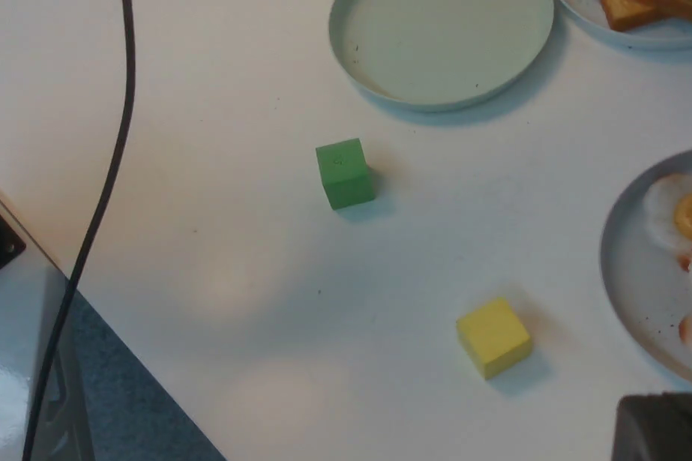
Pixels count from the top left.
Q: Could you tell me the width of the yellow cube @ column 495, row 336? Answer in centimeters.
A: Close to 3.9 centimeters.
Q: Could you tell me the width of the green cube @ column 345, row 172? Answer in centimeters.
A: Close to 3.6 centimeters.
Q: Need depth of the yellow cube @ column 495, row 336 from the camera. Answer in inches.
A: Close to 16.8 inches.
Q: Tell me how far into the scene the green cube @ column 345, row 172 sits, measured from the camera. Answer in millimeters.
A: Depth: 491 millimeters.
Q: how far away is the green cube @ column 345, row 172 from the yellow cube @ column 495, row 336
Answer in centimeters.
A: ~16.4 centimeters
